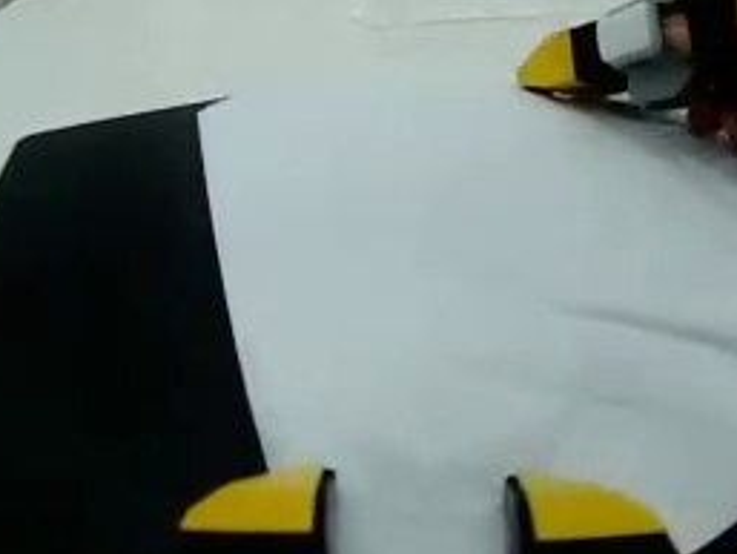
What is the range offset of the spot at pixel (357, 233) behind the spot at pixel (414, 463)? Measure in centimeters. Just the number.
7.7

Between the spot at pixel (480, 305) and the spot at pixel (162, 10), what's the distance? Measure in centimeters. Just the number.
56.4

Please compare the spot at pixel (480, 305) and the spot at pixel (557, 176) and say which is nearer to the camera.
spot at pixel (480, 305)

